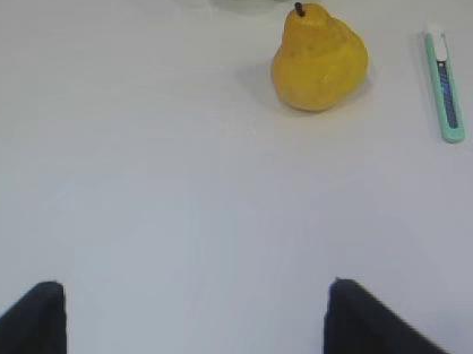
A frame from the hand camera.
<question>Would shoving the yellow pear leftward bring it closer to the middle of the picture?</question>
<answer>yes</answer>
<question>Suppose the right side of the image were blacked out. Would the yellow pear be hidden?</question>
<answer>yes</answer>
